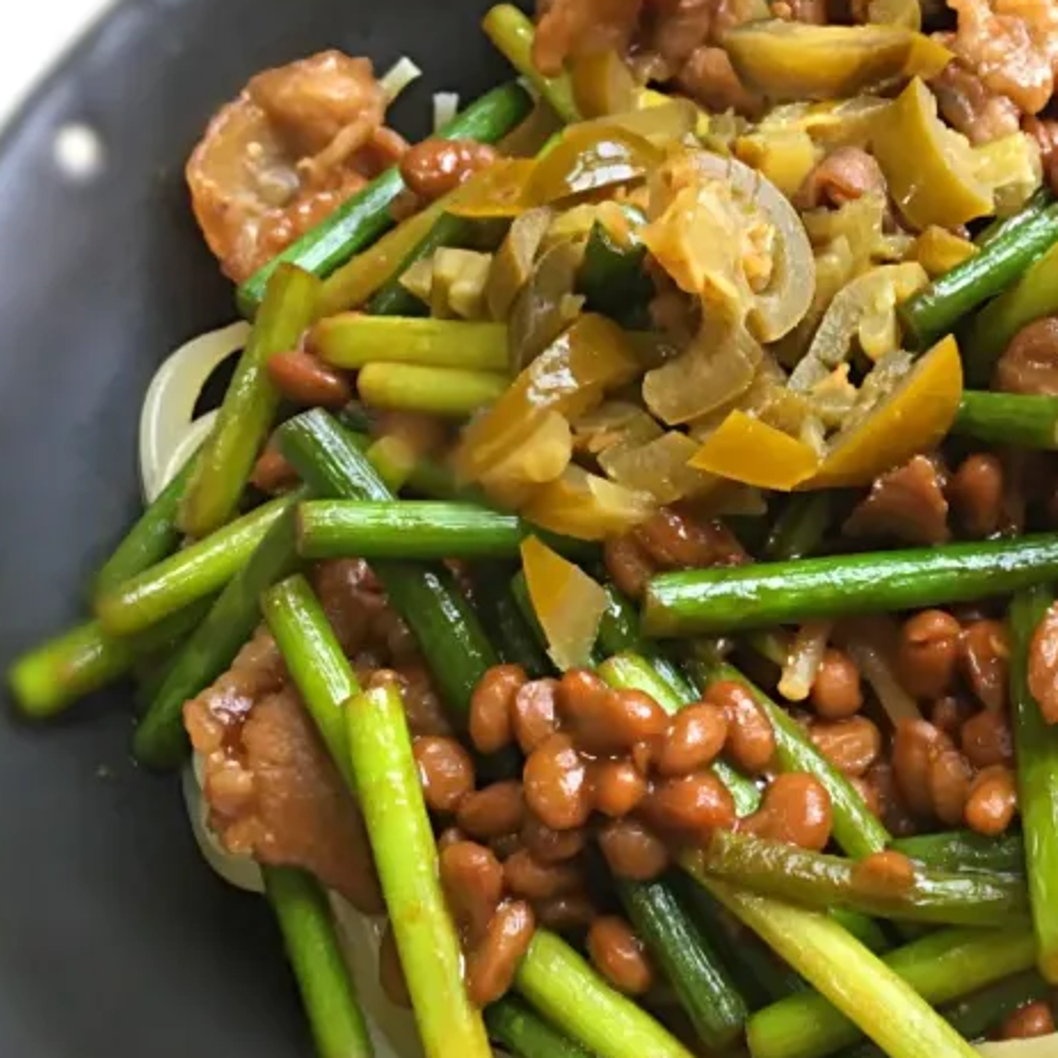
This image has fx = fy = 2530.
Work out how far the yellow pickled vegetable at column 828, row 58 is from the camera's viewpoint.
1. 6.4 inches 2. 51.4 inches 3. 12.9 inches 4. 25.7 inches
3.
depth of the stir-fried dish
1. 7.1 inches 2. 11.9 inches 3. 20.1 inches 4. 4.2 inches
2.
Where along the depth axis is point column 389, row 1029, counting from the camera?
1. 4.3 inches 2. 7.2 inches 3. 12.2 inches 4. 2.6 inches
3.
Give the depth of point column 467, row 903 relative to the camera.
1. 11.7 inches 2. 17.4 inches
1.
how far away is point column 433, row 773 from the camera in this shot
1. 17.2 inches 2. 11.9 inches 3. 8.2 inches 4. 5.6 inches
2.
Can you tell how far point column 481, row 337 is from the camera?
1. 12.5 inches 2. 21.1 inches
1.
